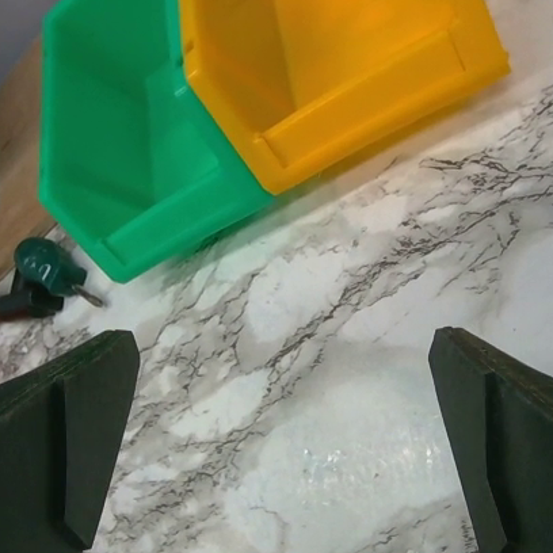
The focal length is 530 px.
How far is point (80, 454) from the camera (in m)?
0.11
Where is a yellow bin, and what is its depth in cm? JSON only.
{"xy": [321, 46], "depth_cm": 29.9}
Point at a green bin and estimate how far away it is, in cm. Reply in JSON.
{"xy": [144, 178], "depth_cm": 35.6}
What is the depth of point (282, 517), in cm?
24.9
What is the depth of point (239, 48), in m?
0.27
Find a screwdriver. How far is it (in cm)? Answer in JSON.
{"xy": [45, 263], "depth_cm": 38.2}
